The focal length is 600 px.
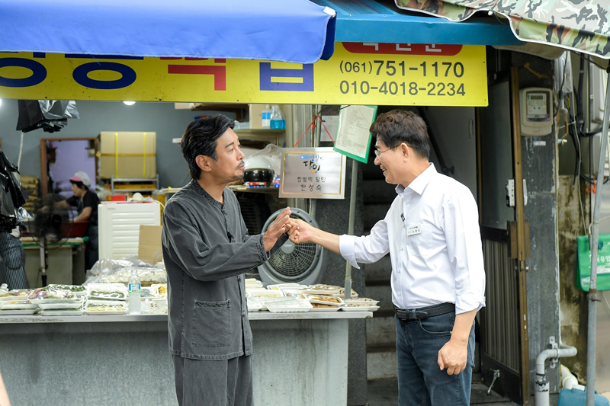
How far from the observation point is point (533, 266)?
4922 millimetres

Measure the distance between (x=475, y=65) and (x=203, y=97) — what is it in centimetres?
171

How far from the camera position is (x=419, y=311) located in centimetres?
273

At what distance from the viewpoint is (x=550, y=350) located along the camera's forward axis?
4832mm

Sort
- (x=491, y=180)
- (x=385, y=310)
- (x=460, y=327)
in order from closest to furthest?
(x=460, y=327), (x=491, y=180), (x=385, y=310)

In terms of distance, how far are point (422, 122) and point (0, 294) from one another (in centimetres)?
310

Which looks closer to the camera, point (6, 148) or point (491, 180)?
point (491, 180)

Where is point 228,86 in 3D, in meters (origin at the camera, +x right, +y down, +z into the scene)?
(-0.44, -0.68, 3.46)

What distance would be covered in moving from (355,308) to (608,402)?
2.26 meters

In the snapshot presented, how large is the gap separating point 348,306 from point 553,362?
6.97 feet

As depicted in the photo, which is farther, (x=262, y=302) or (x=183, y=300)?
(x=262, y=302)

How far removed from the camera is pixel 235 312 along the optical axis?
278 cm

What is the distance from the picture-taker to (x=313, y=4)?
9.64 ft

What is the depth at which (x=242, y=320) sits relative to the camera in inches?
112

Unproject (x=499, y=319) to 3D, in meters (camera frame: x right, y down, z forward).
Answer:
(1.67, 1.00, 5.13)

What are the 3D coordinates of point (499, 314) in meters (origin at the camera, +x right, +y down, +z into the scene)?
(1.67, 0.96, 5.14)

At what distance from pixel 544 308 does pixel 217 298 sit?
10.8ft

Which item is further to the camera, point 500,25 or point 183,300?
point 500,25

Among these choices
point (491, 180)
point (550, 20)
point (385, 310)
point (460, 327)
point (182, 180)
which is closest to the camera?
point (460, 327)

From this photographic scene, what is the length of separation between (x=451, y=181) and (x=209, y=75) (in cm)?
154

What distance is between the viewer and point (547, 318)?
495 cm

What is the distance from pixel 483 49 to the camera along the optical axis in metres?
3.81

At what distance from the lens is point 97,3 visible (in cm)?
264
